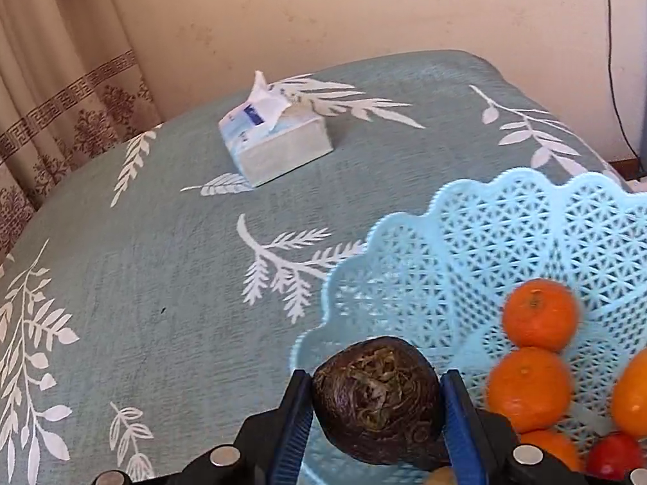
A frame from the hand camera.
> Would nudging the camera rightward bring the light blue lattice basket at pixel (432, 281) closer to the middle of the view?
yes
> Where would the light blue lattice basket at pixel (432, 281) land, bottom or top, once the image is given a quarter-turn clockwise?
bottom
